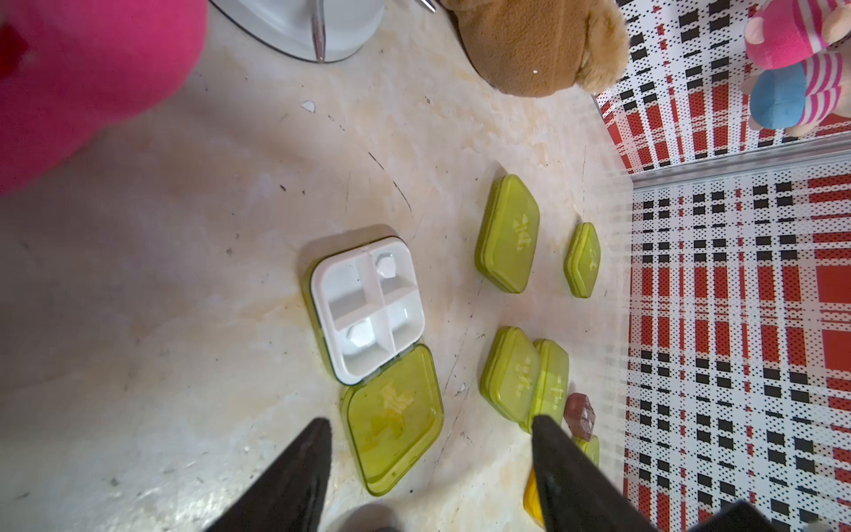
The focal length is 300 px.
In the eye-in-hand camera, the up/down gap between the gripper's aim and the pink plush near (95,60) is 10 centimetres up.
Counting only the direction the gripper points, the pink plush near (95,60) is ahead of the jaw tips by 2 centimetres.
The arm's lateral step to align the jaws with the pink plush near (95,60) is 8 centimetres to the left.
